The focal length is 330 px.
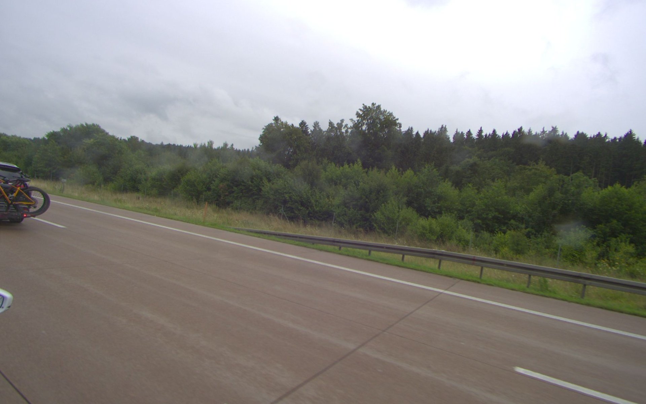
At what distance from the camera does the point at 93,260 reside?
6332 millimetres

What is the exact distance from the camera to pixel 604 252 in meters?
25.3

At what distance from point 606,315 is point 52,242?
12.9m

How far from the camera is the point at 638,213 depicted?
2479 cm

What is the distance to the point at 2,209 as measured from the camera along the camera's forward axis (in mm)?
7424

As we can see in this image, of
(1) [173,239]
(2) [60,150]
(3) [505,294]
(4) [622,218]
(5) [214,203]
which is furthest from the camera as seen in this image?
(2) [60,150]

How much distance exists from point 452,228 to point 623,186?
1438 centimetres

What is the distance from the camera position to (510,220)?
3124 centimetres

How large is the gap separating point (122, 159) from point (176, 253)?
6218 cm

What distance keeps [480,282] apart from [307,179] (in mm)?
22909

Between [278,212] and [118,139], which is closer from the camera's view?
[278,212]

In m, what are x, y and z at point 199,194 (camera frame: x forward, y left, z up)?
(37.82, 14.30, 1.88)

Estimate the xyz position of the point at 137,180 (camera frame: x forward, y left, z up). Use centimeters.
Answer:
(4754, 2674, 425)

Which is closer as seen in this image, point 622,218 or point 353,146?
point 622,218

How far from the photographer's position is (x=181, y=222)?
1756cm

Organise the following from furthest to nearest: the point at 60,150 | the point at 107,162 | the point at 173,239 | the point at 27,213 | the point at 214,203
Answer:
the point at 107,162 > the point at 60,150 > the point at 214,203 > the point at 173,239 > the point at 27,213

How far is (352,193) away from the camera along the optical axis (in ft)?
96.2

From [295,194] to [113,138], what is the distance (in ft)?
188

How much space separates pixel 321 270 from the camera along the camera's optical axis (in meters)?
8.52

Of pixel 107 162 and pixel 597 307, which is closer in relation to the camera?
pixel 597 307

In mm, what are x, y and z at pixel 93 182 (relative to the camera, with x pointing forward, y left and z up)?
(55684, 38777, 4651)

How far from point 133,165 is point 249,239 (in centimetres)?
4679

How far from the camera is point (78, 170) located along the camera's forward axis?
59.2 meters
